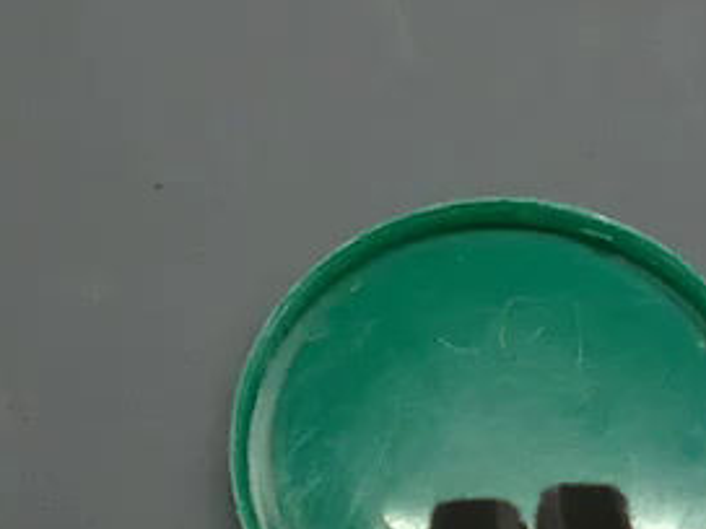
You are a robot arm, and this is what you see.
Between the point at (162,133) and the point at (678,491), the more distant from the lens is the point at (162,133).
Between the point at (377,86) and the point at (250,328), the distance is 5.5 cm.
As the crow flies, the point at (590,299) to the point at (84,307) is 8.8 cm.
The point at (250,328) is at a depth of 27.5 cm.
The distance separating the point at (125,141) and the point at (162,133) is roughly 0.7 cm.
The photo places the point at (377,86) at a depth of 29.8 cm.
